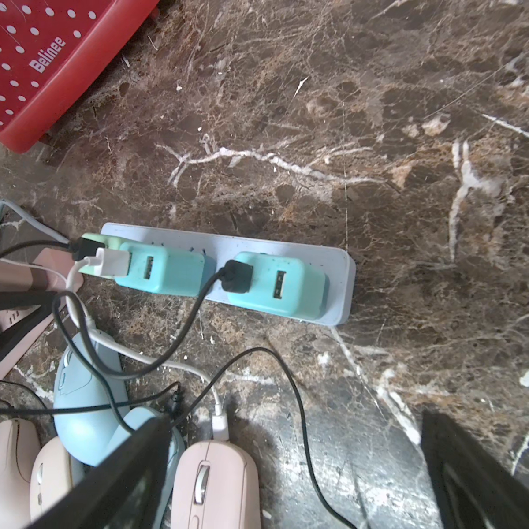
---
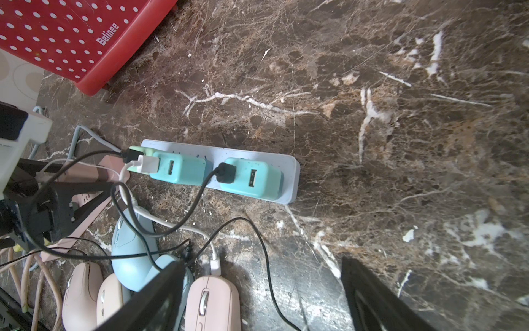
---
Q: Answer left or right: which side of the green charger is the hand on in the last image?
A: right
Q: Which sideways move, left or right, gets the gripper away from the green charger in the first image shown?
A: right
